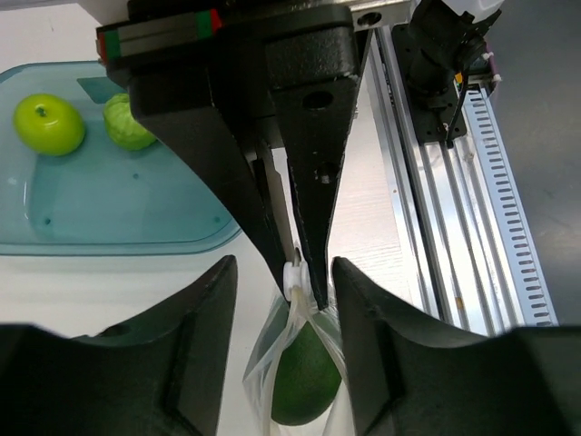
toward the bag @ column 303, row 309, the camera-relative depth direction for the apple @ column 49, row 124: closer
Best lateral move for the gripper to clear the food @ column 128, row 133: right.
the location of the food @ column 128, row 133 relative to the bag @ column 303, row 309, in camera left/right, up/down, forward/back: 211 mm left, 147 mm up and 298 mm forward
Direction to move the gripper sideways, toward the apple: left.
